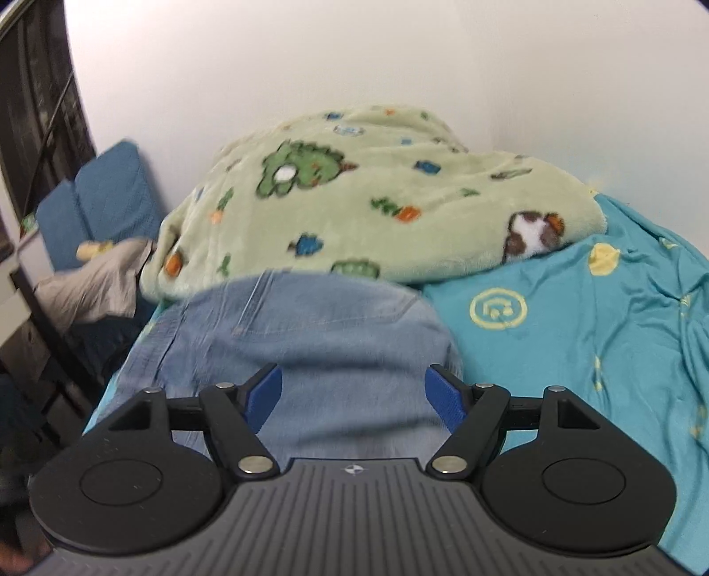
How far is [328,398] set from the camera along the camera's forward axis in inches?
8.52

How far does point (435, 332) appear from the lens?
0.237 meters

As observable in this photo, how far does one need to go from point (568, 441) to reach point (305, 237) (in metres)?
0.502

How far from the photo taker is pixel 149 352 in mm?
268

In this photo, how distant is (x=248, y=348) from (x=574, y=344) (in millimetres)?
300

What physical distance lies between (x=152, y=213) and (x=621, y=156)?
1.374 m

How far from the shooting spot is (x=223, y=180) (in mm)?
661

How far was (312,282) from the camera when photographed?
28.3cm

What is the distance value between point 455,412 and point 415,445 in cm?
11.0

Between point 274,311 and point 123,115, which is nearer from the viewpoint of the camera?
point 274,311

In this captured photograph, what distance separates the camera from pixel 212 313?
0.964 ft

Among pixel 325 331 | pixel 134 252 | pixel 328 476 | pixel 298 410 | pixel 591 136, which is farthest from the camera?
pixel 134 252

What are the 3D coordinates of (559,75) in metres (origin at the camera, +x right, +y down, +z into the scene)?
(0.468, -0.489, 0.536)

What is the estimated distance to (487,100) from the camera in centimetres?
94.5

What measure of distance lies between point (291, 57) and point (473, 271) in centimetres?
94.1

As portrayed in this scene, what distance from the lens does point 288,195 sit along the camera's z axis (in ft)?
1.874

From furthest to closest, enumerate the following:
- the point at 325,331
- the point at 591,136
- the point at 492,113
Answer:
the point at 492,113 > the point at 591,136 > the point at 325,331

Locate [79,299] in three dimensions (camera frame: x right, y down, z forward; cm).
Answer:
(-79.3, 3.4, 70.4)

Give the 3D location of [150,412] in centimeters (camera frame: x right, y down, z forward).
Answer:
(-5.8, 3.6, 7.7)

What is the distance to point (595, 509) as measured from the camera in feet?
0.117

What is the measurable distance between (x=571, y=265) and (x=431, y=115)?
0.763m

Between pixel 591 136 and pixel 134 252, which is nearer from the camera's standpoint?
pixel 591 136

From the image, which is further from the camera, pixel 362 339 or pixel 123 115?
pixel 123 115
